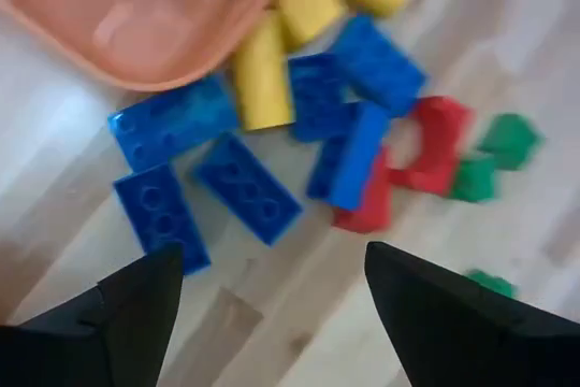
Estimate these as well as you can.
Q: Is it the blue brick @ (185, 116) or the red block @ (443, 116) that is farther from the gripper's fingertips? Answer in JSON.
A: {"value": "red block"}
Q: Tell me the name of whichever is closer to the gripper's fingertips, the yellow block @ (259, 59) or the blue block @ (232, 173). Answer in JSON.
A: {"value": "blue block"}
